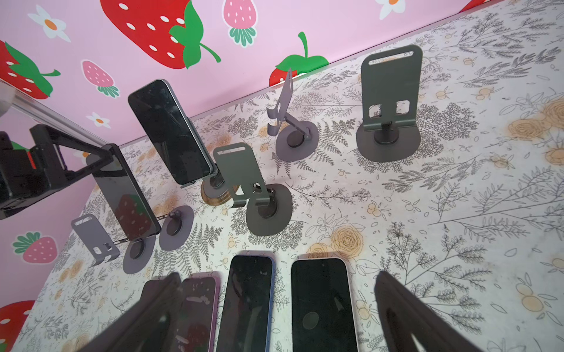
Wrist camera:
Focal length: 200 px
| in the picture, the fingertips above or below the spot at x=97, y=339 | Above. |
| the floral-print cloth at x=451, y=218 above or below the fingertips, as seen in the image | Above. |
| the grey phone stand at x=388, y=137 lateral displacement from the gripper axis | 6.4 inches to the right. |
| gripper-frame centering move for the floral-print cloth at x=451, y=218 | 7.7 inches to the right; 2.2 inches down. |
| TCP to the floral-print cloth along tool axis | 4.4 inches. |
